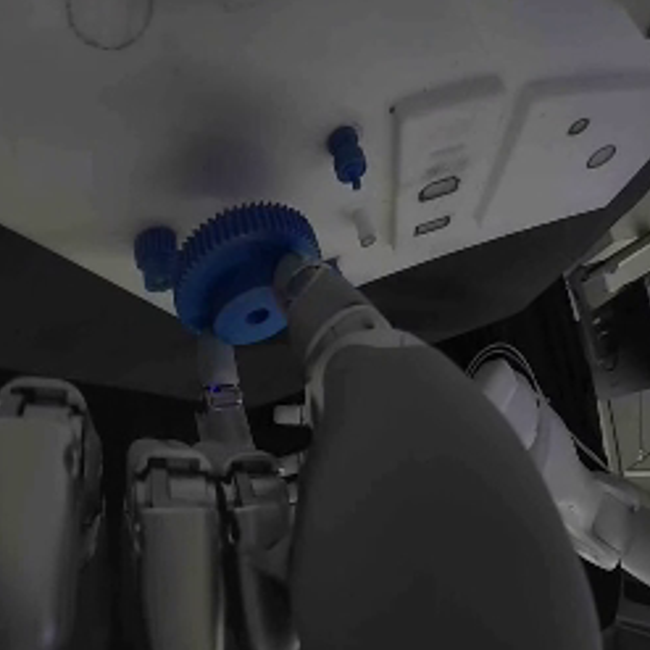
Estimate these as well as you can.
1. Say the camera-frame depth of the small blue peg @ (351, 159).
approx. 0.144m
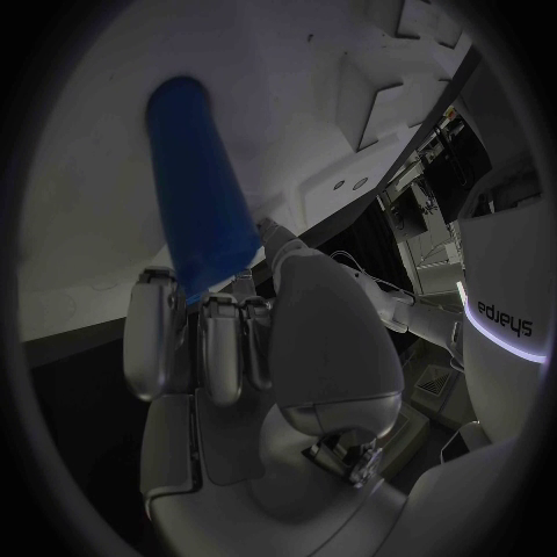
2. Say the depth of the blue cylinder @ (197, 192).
approx. 0.021m
